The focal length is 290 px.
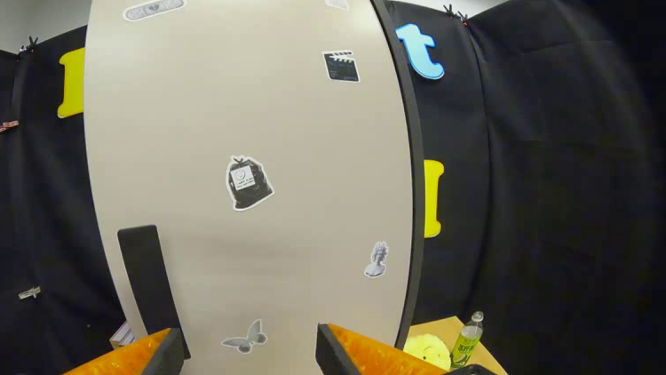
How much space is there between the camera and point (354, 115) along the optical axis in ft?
1.098

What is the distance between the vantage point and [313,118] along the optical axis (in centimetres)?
31.2

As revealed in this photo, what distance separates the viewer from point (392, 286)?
38.0cm

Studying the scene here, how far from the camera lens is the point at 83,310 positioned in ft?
2.204

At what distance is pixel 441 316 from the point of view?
3.714ft

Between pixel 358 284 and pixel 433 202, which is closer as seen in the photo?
pixel 358 284

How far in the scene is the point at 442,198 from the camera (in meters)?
1.049

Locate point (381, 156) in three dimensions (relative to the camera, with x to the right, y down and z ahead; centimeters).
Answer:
(6.0, -4.3, 35.2)

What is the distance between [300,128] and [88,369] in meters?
0.296

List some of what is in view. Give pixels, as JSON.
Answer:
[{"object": "dark handle", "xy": [151, 277]}]

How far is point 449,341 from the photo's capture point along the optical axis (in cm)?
70.9

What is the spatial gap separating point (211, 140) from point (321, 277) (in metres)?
0.215

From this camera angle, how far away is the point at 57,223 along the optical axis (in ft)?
2.097

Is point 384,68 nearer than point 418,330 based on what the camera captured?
Yes

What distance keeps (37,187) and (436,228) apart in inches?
57.52

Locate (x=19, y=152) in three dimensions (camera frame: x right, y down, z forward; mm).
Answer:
(-1046, -182, 558)

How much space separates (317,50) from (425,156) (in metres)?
0.785

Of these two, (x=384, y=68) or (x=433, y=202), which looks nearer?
(x=384, y=68)
